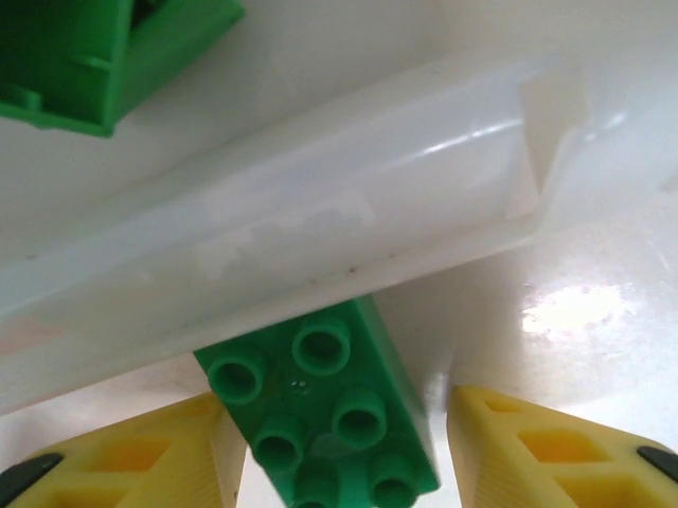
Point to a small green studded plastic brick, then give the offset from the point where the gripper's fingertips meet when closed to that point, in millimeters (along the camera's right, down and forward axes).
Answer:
[323, 414], offset (-4, -6, -18)

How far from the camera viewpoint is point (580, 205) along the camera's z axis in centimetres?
8.2

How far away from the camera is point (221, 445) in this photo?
0.255 ft

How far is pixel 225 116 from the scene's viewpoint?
8.0 centimetres

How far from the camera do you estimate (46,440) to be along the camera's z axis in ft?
0.35

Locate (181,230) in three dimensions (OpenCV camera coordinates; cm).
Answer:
(-2.8, -0.4, 7.4)

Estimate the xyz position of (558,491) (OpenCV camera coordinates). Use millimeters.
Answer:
(29, 31, 54)

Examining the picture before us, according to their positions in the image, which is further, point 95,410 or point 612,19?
point 95,410

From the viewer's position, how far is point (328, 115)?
7.5 cm

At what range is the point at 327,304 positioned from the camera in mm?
71

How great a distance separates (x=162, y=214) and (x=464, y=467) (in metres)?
0.08

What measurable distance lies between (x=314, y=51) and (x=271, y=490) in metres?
0.10

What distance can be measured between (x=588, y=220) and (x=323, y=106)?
0.06m

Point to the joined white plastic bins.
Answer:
(319,222)

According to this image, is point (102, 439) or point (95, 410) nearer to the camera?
point (102, 439)

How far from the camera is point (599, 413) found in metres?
0.10

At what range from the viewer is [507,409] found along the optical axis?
7.9 centimetres

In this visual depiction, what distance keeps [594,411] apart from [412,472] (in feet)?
0.17
